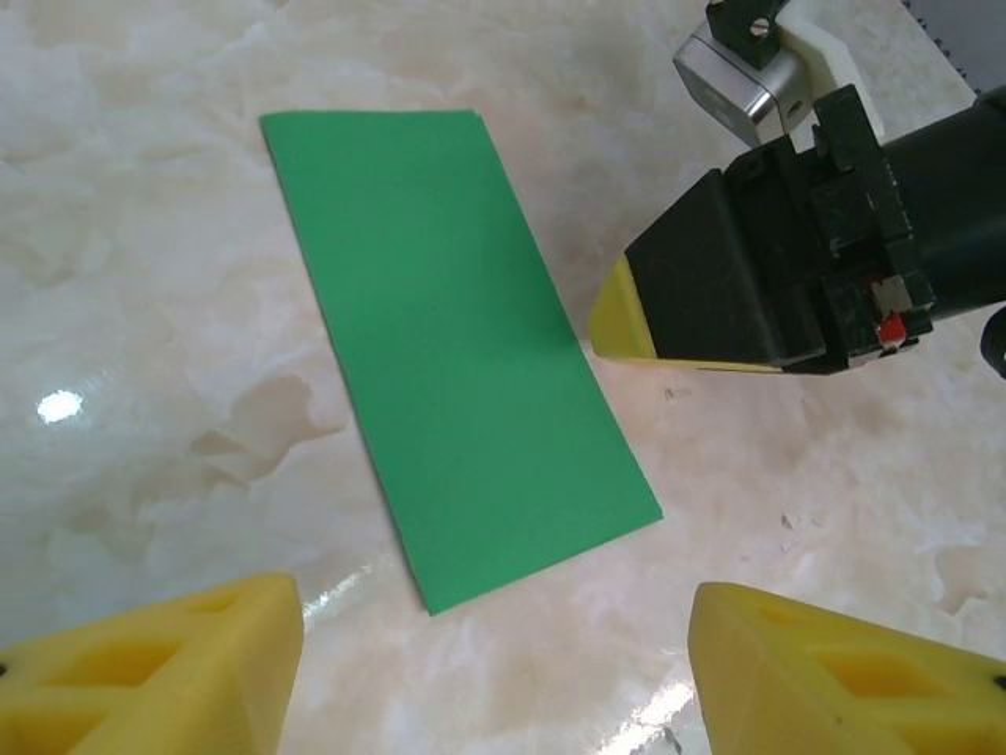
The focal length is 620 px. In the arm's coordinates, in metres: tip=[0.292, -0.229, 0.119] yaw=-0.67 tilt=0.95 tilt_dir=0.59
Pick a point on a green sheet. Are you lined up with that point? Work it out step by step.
Green sheet: pixel (508, 471)
Where the gripper would land if lowered vertically: (354, 636)
Gap right in the picture ≈ 0.049 m
Gap up in the picture ≈ 0.056 m
Picture right, in the arm's axes = (cos(yaw), sin(yaw)) = (cos(-0.67), sin(-0.67)) = (0.784, -0.621)
Picture up, in the arm's axes = (-sin(yaw), cos(yaw)) = (0.621, 0.784)
Move = gap right * picture right + gap up * picture up = 0.049 * (0.784, -0.621) + 0.056 * (0.621, 0.784) = (0.073, 0.013) m
Goal = tip + move = (0.292, -0.229) + (0.073, 0.013) = (0.365, -0.216) m
Distance to move = sqrt(0.073^2 + 0.013^2) = 0.074 m
Lined up (within 0.02 m)? 0.074 >= 0.02, so no
